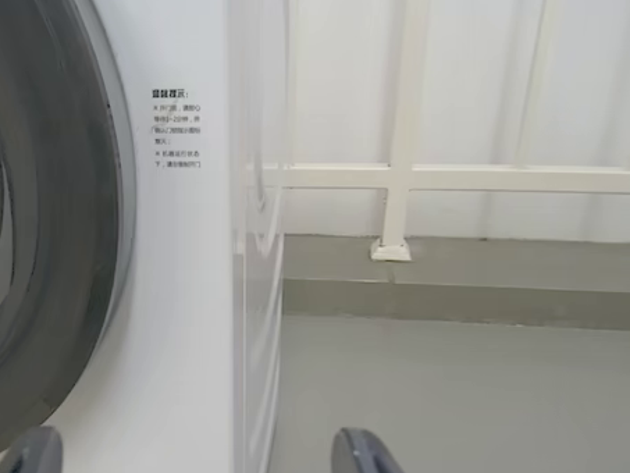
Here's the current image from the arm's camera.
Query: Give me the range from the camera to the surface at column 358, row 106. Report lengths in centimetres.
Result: Approx. 128.1 centimetres
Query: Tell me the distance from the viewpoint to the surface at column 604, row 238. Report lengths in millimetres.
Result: Approx. 1416 millimetres
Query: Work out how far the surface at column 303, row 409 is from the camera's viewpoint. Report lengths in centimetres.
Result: Approx. 95.6 centimetres
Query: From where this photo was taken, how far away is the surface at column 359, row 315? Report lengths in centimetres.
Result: Approx. 126.7 centimetres
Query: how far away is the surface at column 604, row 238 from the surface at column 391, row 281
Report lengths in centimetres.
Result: Approx. 43.9 centimetres
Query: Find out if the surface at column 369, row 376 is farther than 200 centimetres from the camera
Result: No
